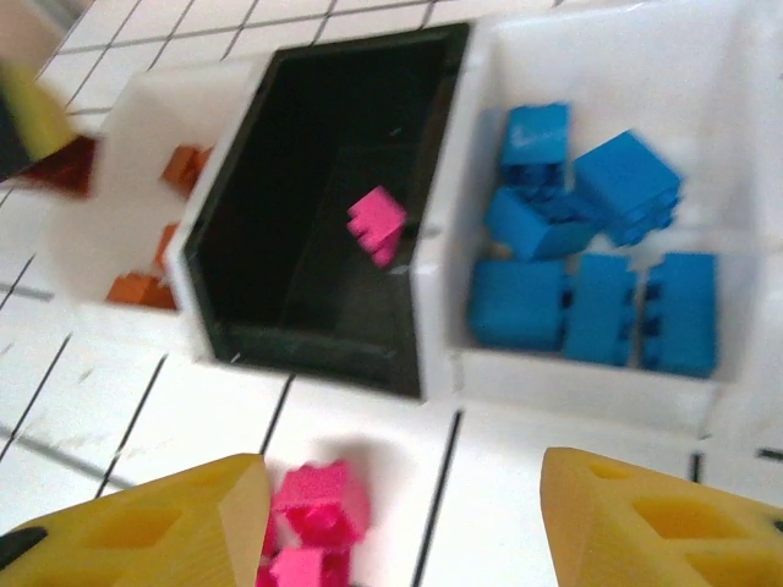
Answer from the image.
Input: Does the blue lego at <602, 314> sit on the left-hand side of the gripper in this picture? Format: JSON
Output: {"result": false}
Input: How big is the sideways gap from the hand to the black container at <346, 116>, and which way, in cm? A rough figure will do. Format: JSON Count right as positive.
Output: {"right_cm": -3}
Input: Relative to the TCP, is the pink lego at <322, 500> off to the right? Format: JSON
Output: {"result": false}
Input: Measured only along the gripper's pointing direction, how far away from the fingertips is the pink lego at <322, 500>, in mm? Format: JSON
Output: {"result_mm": 75}
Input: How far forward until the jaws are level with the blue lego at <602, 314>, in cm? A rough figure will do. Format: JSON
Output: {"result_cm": 11}
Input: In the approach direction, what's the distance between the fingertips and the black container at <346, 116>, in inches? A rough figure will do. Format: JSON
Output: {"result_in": 10}
